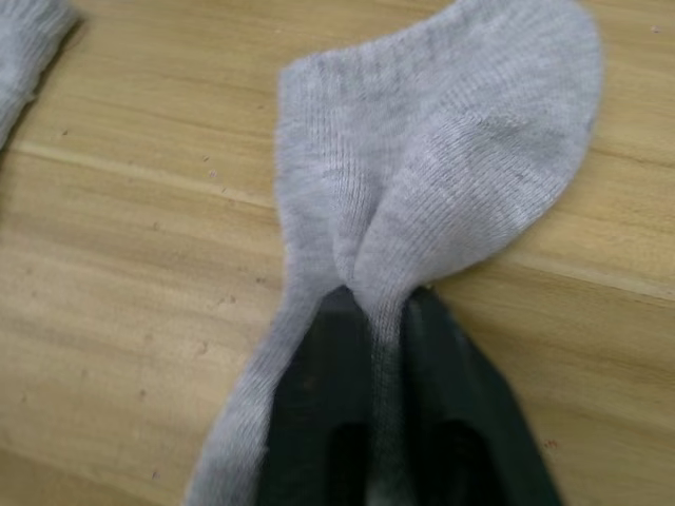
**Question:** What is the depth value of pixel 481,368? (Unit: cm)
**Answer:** 6.8 cm

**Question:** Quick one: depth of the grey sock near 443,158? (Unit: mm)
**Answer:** 88 mm

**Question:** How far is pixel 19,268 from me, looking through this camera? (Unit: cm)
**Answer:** 11.6 cm

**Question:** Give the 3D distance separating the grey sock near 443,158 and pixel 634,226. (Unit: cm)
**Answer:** 5.6 cm

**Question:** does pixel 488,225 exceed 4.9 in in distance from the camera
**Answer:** No

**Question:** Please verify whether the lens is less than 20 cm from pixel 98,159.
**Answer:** Yes

